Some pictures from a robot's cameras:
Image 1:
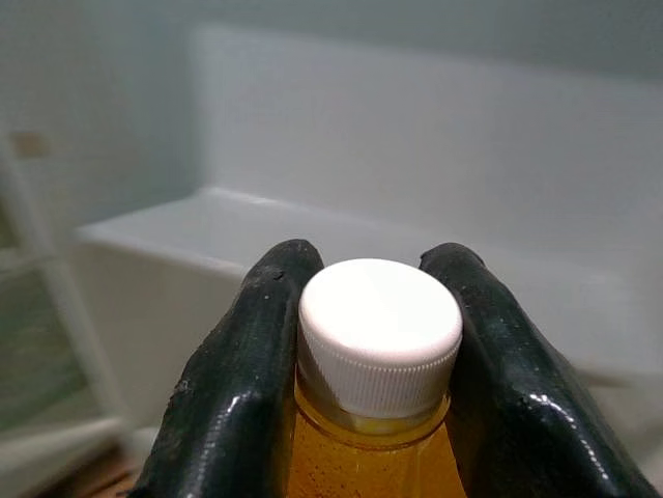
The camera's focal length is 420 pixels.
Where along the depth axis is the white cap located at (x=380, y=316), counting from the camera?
The white cap located at (x=380, y=316) sits about 2.7 inches away.
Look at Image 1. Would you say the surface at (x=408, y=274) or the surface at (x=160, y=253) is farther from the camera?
The surface at (x=160, y=253) is further.
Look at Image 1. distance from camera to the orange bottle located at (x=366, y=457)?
That's 2.8 inches.
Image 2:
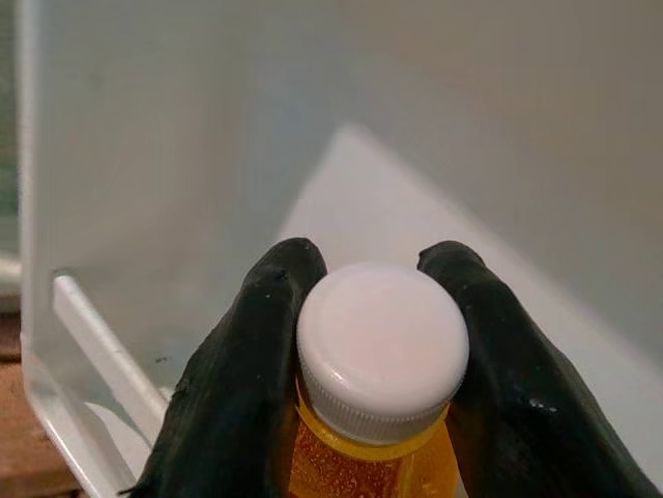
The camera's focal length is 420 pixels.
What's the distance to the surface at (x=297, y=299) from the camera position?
2.9 inches, roughly.
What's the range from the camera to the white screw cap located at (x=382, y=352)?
2.5 inches, roughly.
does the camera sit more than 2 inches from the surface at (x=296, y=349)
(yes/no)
Yes.
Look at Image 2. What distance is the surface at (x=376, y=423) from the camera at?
I'd say 2.4 inches.
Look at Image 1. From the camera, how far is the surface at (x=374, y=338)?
Approximately 2.5 inches.
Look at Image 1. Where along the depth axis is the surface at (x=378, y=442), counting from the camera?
2.7 inches from the camera.
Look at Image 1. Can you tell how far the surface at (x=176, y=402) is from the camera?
The camera is 2.3 inches from the surface at (x=176, y=402).
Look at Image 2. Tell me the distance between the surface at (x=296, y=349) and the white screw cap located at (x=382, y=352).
It's about 0.5 inches.
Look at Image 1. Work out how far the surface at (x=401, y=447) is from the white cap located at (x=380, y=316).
Just about 0.9 inches.
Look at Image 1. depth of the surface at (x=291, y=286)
Its depth is about 3.0 inches.
